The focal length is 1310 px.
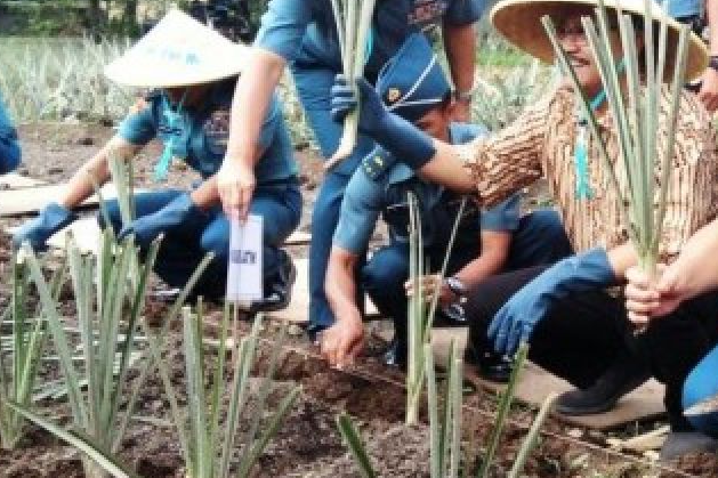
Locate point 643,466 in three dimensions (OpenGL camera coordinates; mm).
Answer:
(522, -418, -2408)

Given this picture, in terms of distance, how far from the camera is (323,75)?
12.1 ft

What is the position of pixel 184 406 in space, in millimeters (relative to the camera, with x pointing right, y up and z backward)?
(-371, -358, -2898)

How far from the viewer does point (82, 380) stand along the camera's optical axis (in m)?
2.97

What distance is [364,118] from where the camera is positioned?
9.29 feet

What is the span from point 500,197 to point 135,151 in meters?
1.76

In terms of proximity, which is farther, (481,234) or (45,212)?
(45,212)

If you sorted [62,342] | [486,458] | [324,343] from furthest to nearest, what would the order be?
[324,343]
[62,342]
[486,458]

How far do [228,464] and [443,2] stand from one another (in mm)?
1932

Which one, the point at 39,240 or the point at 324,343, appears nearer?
the point at 324,343

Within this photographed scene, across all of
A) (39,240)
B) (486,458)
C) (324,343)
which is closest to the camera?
(486,458)

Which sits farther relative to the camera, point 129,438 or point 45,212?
point 45,212

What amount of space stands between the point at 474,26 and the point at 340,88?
1.23 m

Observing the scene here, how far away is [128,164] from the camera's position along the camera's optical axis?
3681 millimetres

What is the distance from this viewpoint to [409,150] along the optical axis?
2.96 meters

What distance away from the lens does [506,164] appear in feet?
9.78

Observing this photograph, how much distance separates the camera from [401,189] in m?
3.25

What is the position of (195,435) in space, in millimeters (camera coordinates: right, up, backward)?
(-246, -297, -2058)

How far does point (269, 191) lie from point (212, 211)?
0.19 m

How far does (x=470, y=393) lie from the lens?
3206 millimetres

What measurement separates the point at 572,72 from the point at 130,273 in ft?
3.90

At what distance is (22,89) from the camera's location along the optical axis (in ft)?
37.8

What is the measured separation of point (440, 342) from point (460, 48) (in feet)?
2.83
